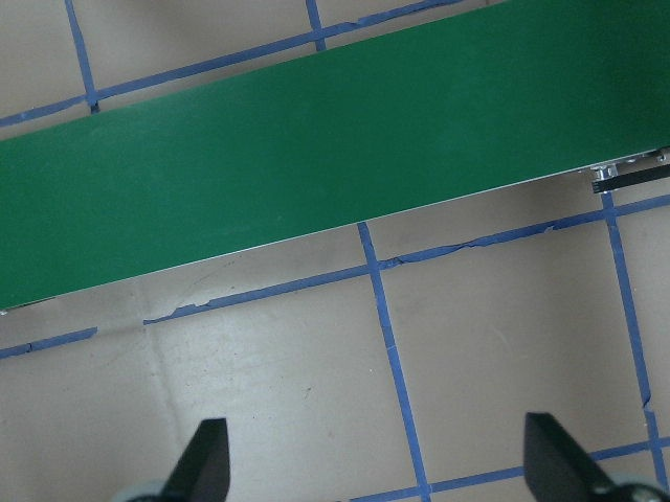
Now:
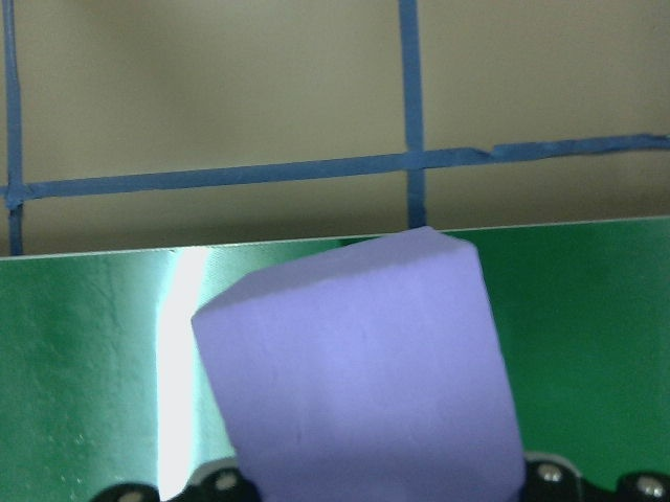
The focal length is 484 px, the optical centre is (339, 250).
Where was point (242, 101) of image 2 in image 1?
[218, 21]
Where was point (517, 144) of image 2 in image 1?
[372, 17]
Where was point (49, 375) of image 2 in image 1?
[153, 164]
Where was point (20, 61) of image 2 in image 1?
[82, 21]
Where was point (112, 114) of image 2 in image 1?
[144, 42]
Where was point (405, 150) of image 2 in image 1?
[314, 31]
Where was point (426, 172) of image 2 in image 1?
[327, 41]
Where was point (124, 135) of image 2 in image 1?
[153, 53]
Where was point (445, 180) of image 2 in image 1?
[338, 43]
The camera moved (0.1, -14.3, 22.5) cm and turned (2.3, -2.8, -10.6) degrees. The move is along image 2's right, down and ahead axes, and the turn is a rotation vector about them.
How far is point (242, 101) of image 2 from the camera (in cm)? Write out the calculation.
Match in image 1: (218, 21)
Lens distortion: small
Corrected for the turn = (218, 21) rotated by (-2.3, 2.8, 10.6) degrees = (286, 31)
Disparity in y = 31 − 101 = -70 px
Pixels from centre = 31 − 250 = -219 px
Depth = (focal length × move down − pixels from centre × move ahead) ÷ disparity = (484 × (-14.3) − (-219) × 22.5) ÷ (-70) = (-6921.2 − (-4927.5)) ÷ (-70) = -1993.7 ÷ (-70) = 28.5 cm
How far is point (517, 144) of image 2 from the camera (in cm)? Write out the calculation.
Match in image 1: (372, 17)
Lens distortion: small
Corrected for the turn = (372, 17) rotated by (-2.3, 2.8, 10.6) degrees = (435, 51)
Disparity in y = 51 − 144 = -93 px
Pixels from centre = 51 − 250 = -199 px
Depth = (focal length × move down − pixels from centre × move ahead) ÷ disparity = (484 × (-14.3) − (-199) × 22.5) ÷ (-93) = (-6921.2 − (-4477.5)) ÷ (-93) = -2443.7 ÷ (-93) = 26.3 cm
